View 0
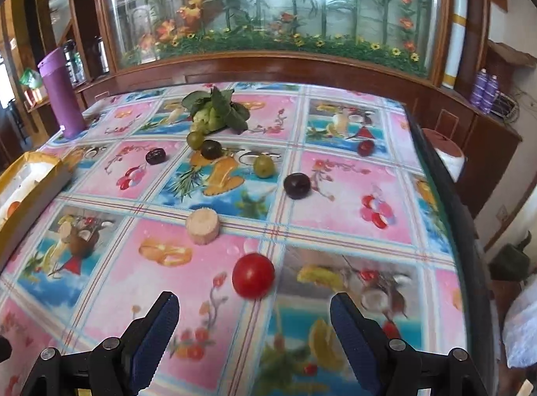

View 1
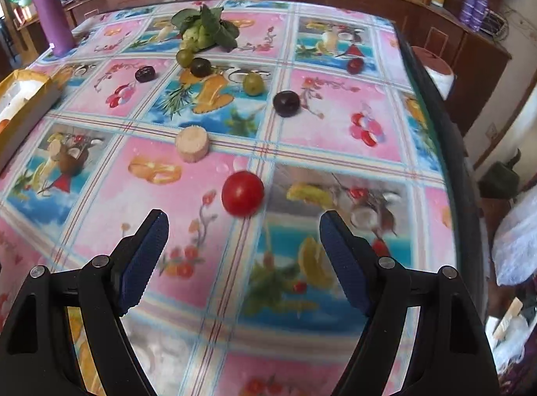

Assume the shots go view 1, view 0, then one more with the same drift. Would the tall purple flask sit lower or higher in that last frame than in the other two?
Lower.
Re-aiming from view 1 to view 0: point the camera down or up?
Up.
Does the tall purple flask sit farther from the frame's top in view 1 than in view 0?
No.
